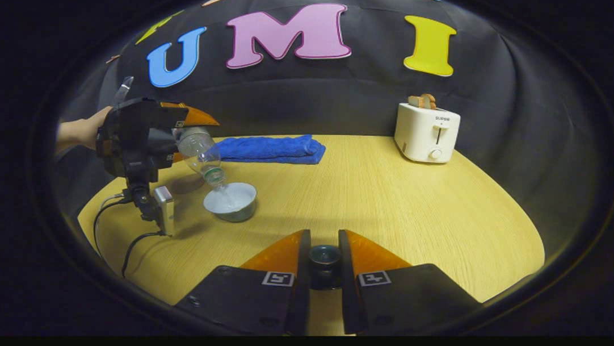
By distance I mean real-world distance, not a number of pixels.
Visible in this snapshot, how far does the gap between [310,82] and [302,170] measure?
308mm

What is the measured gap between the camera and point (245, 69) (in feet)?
1.36

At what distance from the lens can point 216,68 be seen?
40.9cm

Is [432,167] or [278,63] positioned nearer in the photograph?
[432,167]

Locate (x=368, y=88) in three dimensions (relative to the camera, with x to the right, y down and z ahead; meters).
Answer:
(0.173, -0.284, 0.420)

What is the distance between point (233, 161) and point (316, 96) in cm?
32.1

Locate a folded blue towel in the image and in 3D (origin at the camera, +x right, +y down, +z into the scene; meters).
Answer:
(268, 150), at (-0.098, -0.065, 0.428)

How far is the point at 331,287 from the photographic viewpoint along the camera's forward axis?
91 mm

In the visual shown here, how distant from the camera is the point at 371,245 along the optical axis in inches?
4.21

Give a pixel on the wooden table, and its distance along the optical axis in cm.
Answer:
(391, 207), 23.7 cm

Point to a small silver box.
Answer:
(163,207)

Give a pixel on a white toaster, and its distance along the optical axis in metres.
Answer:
(427,131), 0.302 metres

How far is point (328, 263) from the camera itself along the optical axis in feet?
0.32

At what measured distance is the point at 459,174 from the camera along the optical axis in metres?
0.30

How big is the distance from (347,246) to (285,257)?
4.5 centimetres

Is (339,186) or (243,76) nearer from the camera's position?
(339,186)

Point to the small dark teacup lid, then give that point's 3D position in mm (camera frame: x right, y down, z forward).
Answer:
[324, 259], at (10, 66, 101)

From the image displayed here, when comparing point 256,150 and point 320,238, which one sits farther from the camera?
point 256,150

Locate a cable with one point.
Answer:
[131,246]

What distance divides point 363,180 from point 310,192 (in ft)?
0.34

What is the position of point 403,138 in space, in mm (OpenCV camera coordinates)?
(248, -102, 385)

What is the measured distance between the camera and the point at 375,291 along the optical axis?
0.05m

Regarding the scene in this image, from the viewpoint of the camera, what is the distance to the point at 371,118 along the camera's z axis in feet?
1.64
